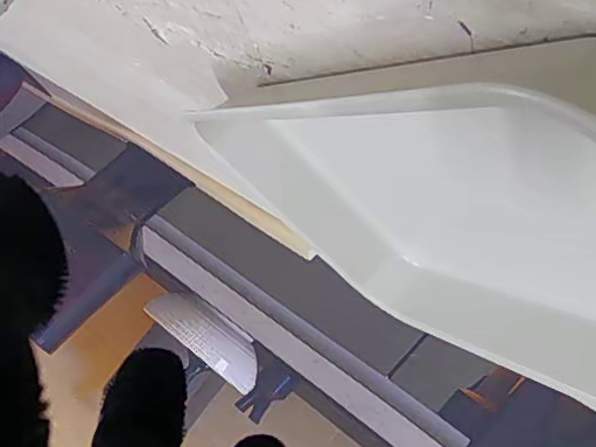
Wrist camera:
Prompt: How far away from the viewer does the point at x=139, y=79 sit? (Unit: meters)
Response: 0.585 metres.

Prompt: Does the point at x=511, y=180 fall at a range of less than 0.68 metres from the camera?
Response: Yes.

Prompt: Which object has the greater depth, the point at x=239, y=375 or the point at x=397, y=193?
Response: The point at x=239, y=375.

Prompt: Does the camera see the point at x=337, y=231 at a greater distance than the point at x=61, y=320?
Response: No.

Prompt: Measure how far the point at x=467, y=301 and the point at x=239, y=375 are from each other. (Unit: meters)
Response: 0.245 metres.

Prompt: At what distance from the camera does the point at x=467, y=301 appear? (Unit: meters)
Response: 0.412 metres.

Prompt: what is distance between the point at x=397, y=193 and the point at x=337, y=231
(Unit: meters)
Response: 0.087 metres.

